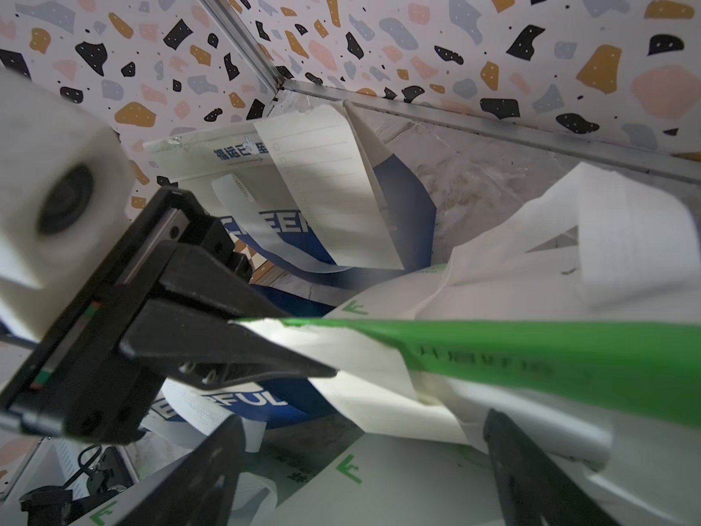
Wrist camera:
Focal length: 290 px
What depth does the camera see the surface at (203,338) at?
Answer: 116 millimetres or so.
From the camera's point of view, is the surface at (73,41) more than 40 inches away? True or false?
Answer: false
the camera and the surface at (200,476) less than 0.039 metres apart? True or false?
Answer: false
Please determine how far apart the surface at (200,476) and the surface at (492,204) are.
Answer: Around 395 millimetres, point to point.
